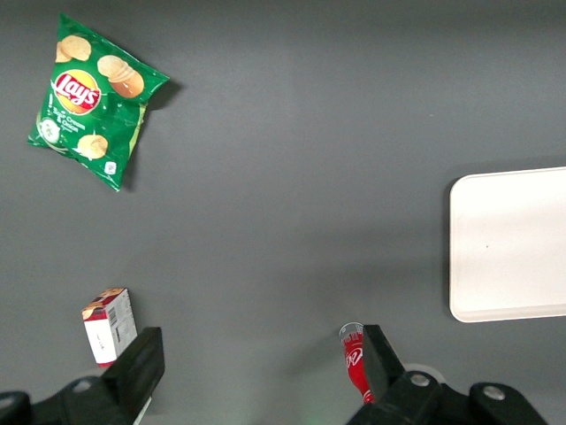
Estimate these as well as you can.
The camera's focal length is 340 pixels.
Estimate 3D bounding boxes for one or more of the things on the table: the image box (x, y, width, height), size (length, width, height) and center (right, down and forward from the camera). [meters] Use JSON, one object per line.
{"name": "green chip bag", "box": [28, 14, 140, 176], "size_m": [0.198, 0.164, 0.074], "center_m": [-0.294, -0.164, 0.534]}

